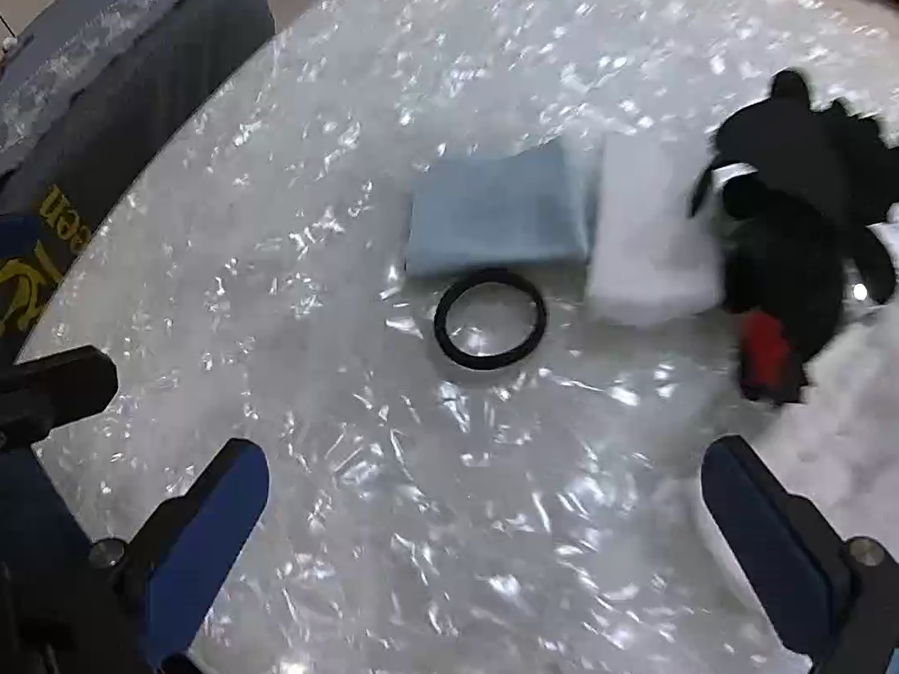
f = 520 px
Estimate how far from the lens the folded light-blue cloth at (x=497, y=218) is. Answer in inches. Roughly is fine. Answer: 9 inches
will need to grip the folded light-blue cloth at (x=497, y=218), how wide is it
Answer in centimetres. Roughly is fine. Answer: 9 centimetres
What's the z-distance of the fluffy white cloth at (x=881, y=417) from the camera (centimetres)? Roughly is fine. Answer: 15 centimetres
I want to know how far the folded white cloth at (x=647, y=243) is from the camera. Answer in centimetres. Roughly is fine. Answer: 21 centimetres
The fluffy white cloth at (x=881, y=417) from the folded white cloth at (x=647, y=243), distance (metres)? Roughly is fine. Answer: 0.12 metres
